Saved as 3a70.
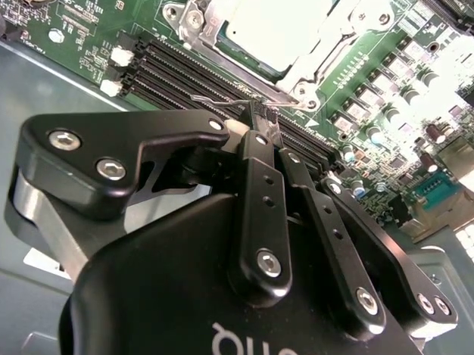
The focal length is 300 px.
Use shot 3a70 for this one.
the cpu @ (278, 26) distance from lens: 15 cm
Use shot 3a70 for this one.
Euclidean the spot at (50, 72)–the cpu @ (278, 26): 14 cm
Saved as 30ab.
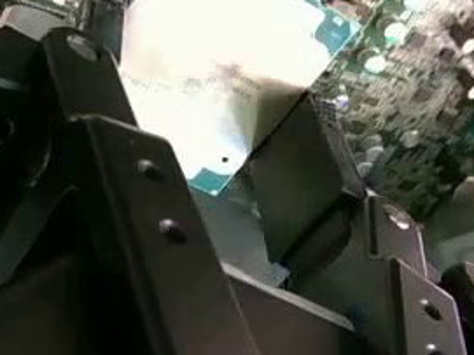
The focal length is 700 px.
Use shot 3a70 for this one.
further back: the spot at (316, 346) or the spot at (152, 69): The spot at (152, 69)
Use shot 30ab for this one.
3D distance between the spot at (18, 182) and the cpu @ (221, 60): 6 cm
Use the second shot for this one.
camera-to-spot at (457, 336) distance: 10 cm
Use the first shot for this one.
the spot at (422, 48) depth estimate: 16 cm
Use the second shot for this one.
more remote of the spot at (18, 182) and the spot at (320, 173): The spot at (320, 173)
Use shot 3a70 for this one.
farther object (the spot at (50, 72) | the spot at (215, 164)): The spot at (50, 72)
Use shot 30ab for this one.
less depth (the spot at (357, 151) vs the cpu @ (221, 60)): The cpu @ (221, 60)
